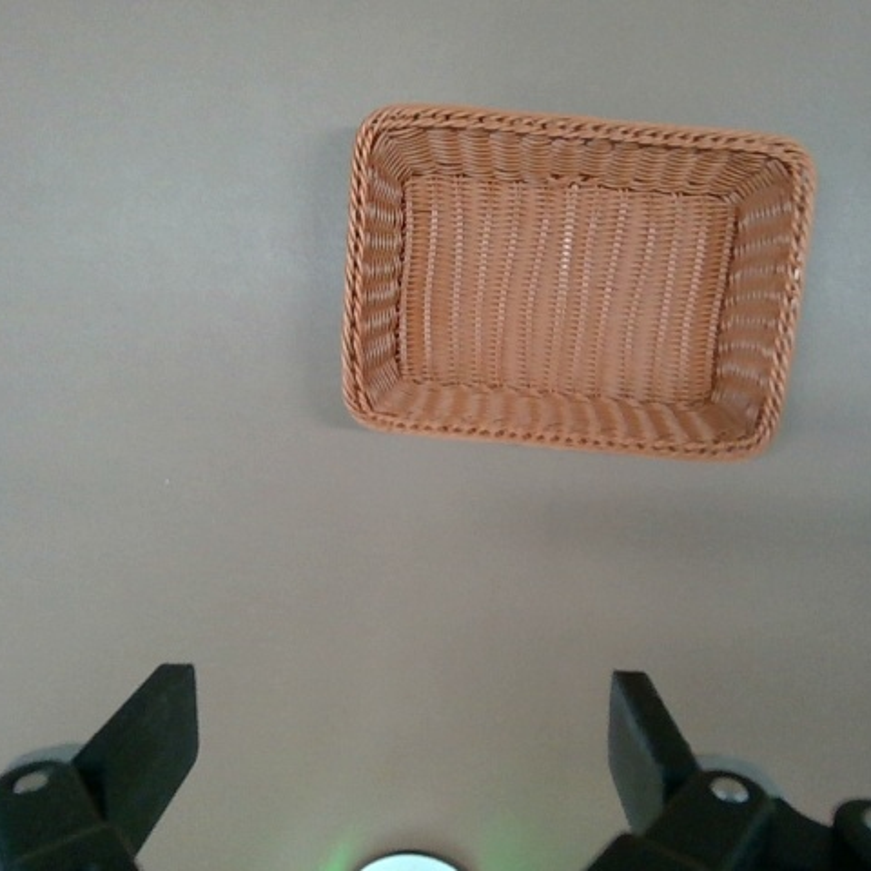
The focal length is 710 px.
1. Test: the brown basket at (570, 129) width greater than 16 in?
no
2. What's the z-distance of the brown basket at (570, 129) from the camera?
51.5 cm
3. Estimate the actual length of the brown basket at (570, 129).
34.5 cm
